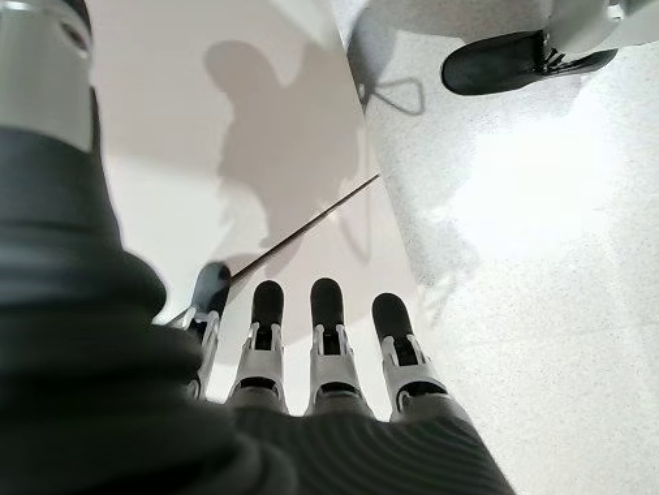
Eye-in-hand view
Query: For this image, determine the depth of point x=241, y=293. [meters]
Result: roughly 0.181 meters
Query: How far does point x=494, y=17 lie from the point of view of this shot (meters)?
Result: roughly 0.527 meters
Query: Estimate the distance between the camera and point x=576, y=263. [meters]
Result: roughly 0.584 meters
